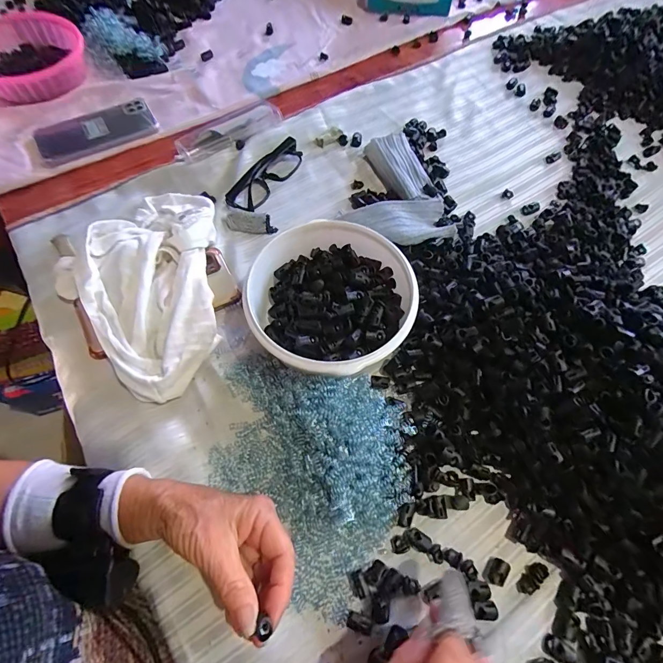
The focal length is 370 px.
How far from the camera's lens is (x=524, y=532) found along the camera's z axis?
1.039 ft

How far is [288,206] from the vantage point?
0.502 m

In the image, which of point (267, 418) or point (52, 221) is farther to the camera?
point (52, 221)

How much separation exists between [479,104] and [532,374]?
0.489 metres

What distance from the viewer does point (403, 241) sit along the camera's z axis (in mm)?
438

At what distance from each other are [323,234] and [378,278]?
7.6cm

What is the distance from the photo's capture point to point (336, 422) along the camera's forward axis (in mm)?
338

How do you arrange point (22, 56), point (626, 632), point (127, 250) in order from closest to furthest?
1. point (626, 632)
2. point (127, 250)
3. point (22, 56)

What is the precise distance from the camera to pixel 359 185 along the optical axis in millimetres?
513

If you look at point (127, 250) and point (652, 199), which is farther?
point (652, 199)

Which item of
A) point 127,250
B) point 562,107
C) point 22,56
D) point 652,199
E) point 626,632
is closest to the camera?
point 626,632

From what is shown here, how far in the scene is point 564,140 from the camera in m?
0.551

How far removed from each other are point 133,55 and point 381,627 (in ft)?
3.679

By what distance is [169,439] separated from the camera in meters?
0.354

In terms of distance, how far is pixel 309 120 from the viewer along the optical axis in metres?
0.590

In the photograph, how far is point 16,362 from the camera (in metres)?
0.813

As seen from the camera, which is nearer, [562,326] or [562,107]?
[562,326]

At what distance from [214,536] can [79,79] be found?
1306 millimetres

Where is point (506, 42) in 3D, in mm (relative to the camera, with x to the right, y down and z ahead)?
(317, -523, 666)

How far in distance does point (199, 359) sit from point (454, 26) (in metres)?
0.828

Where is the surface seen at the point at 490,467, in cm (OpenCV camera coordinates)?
(15.1, 12.9, 35.0)

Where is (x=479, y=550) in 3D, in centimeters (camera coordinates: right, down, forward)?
(12.9, 19.2, 32.2)

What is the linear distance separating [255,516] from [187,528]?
1.93 inches
